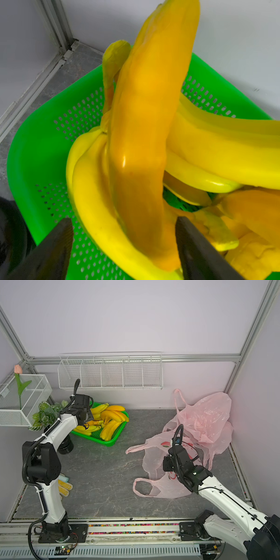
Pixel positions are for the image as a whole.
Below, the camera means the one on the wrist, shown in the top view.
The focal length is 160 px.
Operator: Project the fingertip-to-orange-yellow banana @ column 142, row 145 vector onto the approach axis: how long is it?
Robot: Approximately 0.015 m
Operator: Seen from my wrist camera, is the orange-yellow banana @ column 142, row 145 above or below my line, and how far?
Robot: Up by 0.045 m
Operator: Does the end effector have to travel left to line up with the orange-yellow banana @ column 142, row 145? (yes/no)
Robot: No
